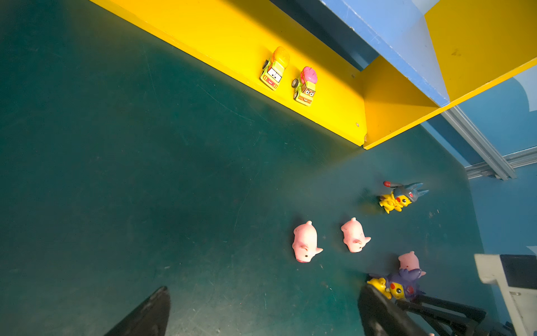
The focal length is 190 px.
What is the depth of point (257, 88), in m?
0.289
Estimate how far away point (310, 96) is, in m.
0.302
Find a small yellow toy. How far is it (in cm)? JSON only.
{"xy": [275, 67], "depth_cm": 26.7}
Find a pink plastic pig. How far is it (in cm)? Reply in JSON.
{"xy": [304, 244], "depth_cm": 23.6}
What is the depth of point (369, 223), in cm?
33.7
